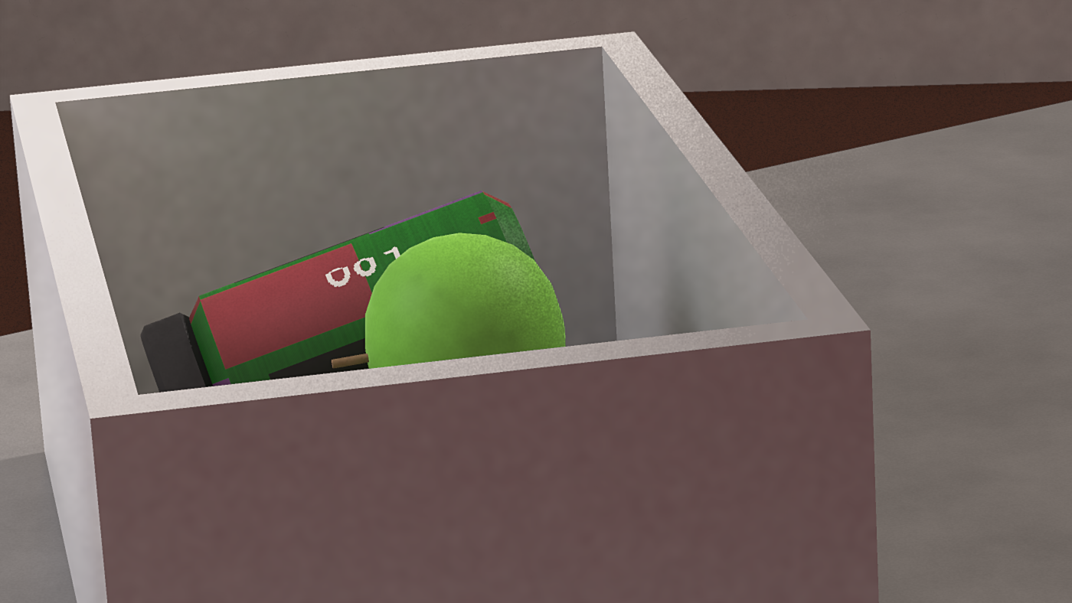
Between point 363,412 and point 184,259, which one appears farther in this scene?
point 184,259

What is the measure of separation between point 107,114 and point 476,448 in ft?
0.968

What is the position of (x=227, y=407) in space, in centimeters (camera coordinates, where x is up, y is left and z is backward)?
(-2.7, 7.7, -108.1)

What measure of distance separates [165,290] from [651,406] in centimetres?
30.8

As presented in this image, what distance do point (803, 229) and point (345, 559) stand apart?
1.637 ft

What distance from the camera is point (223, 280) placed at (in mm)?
1373

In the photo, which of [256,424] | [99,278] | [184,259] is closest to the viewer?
[256,424]

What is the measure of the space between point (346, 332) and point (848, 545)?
184mm

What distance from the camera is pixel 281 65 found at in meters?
4.609

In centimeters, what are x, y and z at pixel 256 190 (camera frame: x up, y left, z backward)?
(3.5, 8.8, -136.6)

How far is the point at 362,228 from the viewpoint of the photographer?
4.514ft

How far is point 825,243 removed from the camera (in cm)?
155.1

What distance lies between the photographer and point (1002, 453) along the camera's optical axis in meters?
1.347

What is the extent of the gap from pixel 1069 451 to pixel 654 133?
0.169m

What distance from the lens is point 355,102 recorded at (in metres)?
1.362

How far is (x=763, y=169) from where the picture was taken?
1638 millimetres

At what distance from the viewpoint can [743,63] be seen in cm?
456.5

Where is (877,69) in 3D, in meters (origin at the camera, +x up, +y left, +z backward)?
(0.245, -0.359, -4.555)

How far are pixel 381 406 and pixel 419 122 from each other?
0.292 meters

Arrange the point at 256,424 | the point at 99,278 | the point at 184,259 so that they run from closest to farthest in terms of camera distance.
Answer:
the point at 256,424 → the point at 99,278 → the point at 184,259

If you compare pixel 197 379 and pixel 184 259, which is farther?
pixel 184 259

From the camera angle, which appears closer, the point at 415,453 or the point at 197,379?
the point at 415,453

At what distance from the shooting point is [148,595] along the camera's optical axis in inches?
43.03
